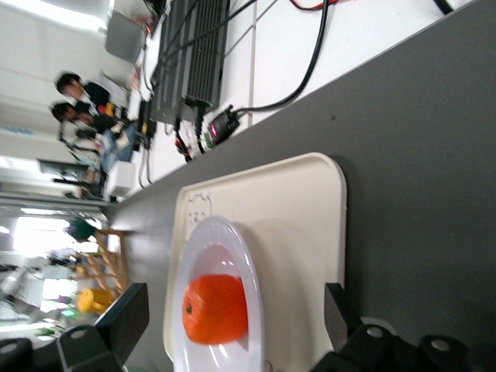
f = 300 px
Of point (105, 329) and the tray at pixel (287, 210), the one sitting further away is the tray at pixel (287, 210).
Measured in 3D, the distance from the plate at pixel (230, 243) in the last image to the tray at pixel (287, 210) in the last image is 6.6 cm.
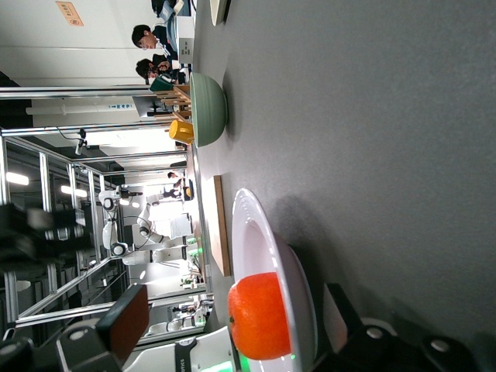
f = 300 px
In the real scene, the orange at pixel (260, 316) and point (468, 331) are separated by 13.8 cm, point to point.
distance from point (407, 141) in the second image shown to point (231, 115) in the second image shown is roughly 38.9 cm
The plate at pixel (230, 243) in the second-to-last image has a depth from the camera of 29.7 cm.
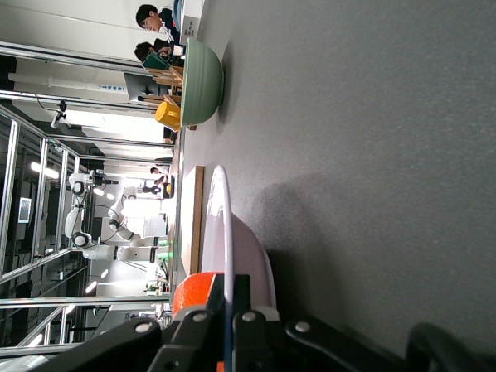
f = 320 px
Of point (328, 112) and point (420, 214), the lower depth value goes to point (420, 214).
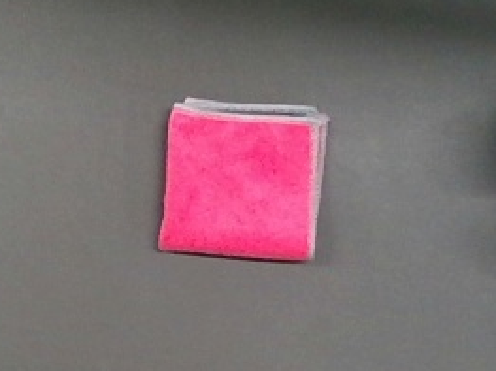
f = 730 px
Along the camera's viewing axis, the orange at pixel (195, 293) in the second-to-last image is 17.6 cm out.
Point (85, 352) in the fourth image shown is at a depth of 58.5 cm.
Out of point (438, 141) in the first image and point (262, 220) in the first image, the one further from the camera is point (262, 220) in the first image.
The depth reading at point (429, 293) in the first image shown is 16.2 cm.
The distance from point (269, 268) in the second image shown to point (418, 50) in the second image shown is 24.7 cm.
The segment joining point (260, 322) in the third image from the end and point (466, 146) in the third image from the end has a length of 17.3 cm.
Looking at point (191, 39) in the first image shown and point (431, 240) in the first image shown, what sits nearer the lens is point (431, 240) in the first image shown.
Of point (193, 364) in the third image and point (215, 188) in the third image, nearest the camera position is point (193, 364) in the third image.
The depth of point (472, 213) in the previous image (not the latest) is 8.3 cm.
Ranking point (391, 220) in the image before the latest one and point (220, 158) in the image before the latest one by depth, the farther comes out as point (220, 158) in the image before the latest one.
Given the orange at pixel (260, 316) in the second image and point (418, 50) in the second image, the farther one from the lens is the orange at pixel (260, 316) in the second image.
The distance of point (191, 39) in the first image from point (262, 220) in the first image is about 32.1 cm.
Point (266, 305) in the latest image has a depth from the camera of 59.3 cm.
